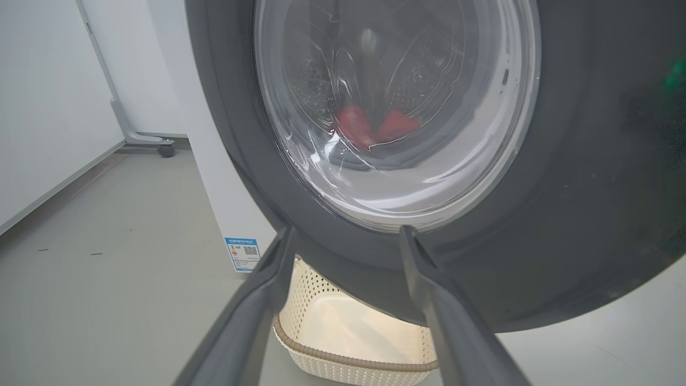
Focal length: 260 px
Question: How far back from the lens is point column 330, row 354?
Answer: approximately 14.0 inches

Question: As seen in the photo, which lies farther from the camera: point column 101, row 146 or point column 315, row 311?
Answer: point column 101, row 146

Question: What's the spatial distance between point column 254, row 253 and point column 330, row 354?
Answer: approximately 10.4 inches

